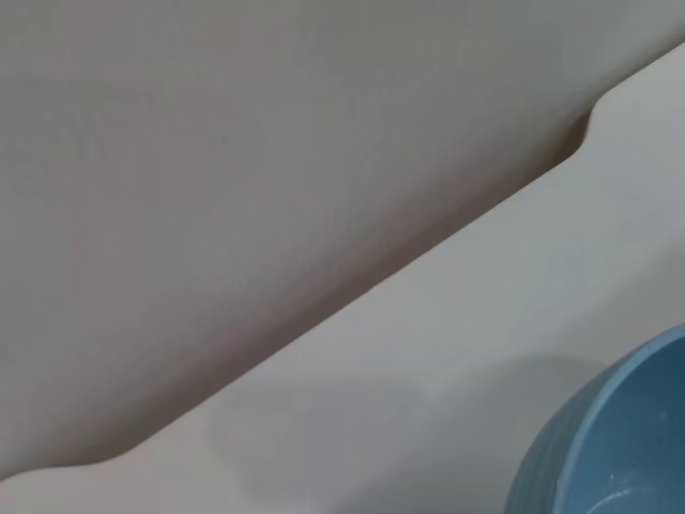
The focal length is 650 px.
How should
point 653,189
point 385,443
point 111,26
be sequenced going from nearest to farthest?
1. point 111,26
2. point 385,443
3. point 653,189

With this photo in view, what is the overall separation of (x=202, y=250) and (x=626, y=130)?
28.0cm

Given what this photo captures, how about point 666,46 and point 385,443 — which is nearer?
point 385,443

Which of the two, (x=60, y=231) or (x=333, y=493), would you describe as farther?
(x=333, y=493)

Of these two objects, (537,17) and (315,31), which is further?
(537,17)

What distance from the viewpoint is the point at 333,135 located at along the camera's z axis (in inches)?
11.53

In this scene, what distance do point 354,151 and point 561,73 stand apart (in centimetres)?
15.4

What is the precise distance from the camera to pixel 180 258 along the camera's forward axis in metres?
0.284

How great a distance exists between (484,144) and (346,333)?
0.140 meters

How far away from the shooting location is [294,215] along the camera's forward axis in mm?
316

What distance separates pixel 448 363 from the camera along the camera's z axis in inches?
12.98

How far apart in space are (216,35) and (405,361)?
18.6cm

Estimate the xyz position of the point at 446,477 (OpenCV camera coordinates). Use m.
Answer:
(0.051, 0.099, 0.298)

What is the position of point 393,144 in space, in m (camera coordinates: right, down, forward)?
(0.029, -0.058, 0.325)

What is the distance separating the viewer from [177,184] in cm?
25.4

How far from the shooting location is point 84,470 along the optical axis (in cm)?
31.1

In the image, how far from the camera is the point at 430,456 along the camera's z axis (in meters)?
0.304

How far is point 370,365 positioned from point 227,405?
2.93 inches

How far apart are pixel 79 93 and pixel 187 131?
4.4cm

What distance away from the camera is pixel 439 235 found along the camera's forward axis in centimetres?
42.2

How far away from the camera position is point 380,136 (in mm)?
315

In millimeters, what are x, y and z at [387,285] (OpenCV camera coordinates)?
(29, 14, 359)

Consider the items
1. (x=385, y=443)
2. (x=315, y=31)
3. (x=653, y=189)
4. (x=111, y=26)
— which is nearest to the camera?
(x=111, y=26)
